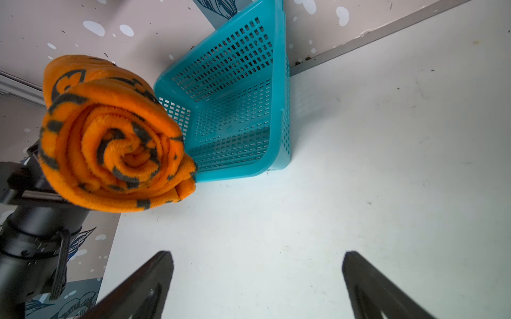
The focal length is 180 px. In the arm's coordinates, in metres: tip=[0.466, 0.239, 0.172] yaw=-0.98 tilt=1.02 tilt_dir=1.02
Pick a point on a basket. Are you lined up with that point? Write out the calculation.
Basket: pixel (222, 91)
Going straight down, the gripper lands at: (330, 252)
Error right in the picture: about -0.187 m
Error up in the picture: about 0.313 m
Picture right, in the arm's axes = (cos(yaw), sin(yaw)) = (cos(-0.98), sin(-0.98)) = (0.557, -0.830)
Picture up, in the arm's axes = (-sin(yaw), cos(yaw)) = (0.830, 0.557)
Move = error right * picture right + error up * picture up = -0.187 * (0.557, -0.830) + 0.313 * (0.830, 0.557) = (0.156, 0.330) m
Target = tip + move = (0.466, 0.239) + (0.156, 0.330) = (0.622, 0.569) m
Length of the move = sqrt(0.156^2 + 0.330^2) = 0.365 m
Lined up (within 0.02 m)? 0.365 >= 0.02, so no
